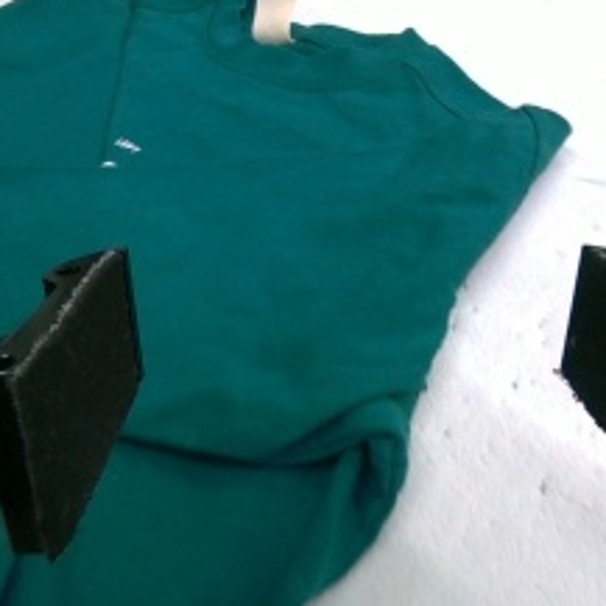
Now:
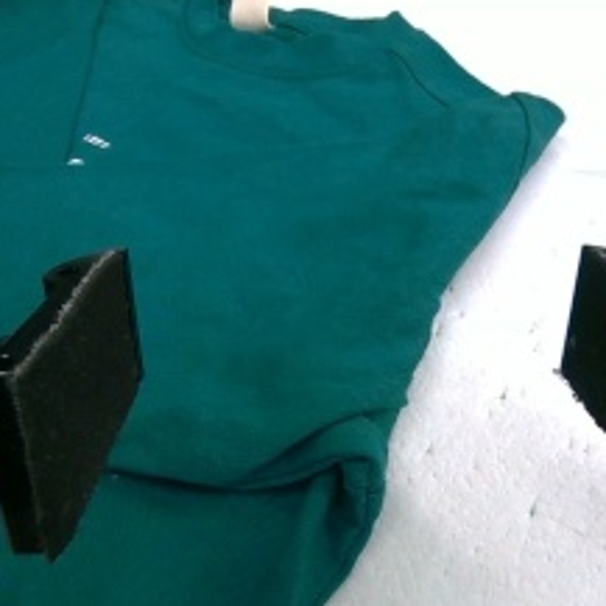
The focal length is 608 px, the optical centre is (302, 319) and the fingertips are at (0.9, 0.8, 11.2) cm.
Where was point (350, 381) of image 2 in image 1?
[374, 367]
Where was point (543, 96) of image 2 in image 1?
[551, 109]
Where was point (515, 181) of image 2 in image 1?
[525, 187]
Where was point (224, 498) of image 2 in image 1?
[258, 472]
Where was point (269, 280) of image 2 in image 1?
[296, 275]
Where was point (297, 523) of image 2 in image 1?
[327, 494]
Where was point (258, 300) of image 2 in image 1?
[286, 293]
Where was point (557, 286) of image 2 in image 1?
[561, 285]
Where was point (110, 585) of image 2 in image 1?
[153, 549]
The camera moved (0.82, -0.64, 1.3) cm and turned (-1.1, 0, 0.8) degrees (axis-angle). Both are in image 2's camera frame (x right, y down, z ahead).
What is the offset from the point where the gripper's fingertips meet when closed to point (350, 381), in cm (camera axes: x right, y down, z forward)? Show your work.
In image 1: (374, 367)
Lens distortion: small
Corrected for the turn = (374, 367) rotated by (1.1, 0, -0.8) degrees = (374, 354)
Shift in y = 354 − 381 = -27 px
Pixels from centre = 354 − 319 = 35 px
Depth = (focal length × move down − pixels from centre × move ahead) / shift = (608 × (-0.64) − 35 × 1.3) / (-27) = (-389.12 − 45.5) / (-27) = -434.62 / (-27) = 16.1 cm
Right of the camera = (x − centre x) × depth / focal length = (350 − 302) × 16.1 / 608 = 1.3 cm
Down from the camera = (y − centre y) × depth / focal length = (381 − 319) × 16.1 / 608 = 1.6 cm
From the fingertips = (right, down, depth) − fingertips = (1.3, 1.6, 16.1) − (0.9, 0.8, 11.2) = (0.4, 0.8, 4.9) cm
Would closing now pinch that exact spot? no
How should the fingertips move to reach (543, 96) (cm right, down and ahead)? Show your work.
In image 1: (551, 109)
Lens distortion: small
Corrected for the turn = (551, 109) rotated by (1.1, 0, -0.8) degrees = (550, 92)
Shift in x = 550 − 543 = 7 px, too small to triangulate
Estimated depth ≈ 26.5 cm
Right of the camera = (x − centre x) × depth / focal length = (543 − 302) × 26.5 / 608 = 10.5 cm
Down from the camera = (y − centre y) × depth / focal length = (96 − 319) × 26.5 / 608 = -9.7 cm
From the fingertips = (right, down, depth) − fingertips = (10.5, -9.7, 26.5) − (0.9, 0.8, 11.2) = (9.6, -10.5, 15.3) cm
Would closing now pinch that exact spot? no
